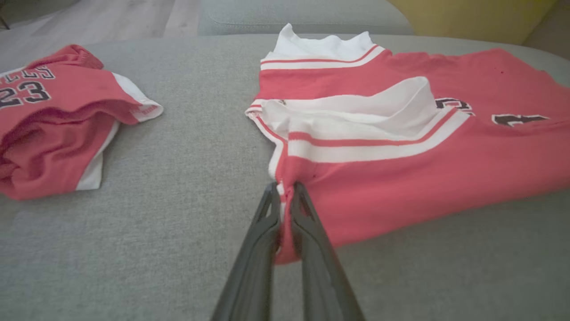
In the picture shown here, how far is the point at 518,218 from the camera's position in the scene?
16.7cm

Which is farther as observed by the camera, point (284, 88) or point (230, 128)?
point (284, 88)

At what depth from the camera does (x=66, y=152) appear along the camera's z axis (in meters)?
0.146

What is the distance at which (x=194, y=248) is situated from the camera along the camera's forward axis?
138mm

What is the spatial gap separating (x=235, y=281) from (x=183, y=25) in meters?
1.570

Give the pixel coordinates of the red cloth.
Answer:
(401,174)

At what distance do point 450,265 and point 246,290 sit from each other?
15.6 cm

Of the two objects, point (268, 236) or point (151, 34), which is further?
point (151, 34)

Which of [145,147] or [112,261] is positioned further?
[145,147]

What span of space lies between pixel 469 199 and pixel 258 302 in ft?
0.504

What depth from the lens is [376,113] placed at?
0.640ft

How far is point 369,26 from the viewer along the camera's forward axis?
1.715 ft

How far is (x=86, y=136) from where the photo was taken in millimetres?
156

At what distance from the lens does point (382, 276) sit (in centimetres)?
13.9

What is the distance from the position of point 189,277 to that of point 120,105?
14.6cm

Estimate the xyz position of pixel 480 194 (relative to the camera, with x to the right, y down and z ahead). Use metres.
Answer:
(0.129, 0.016, 0.140)

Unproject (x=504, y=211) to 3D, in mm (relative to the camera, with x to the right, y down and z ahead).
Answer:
(178, 34, 169)

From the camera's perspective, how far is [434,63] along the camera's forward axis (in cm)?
27.2
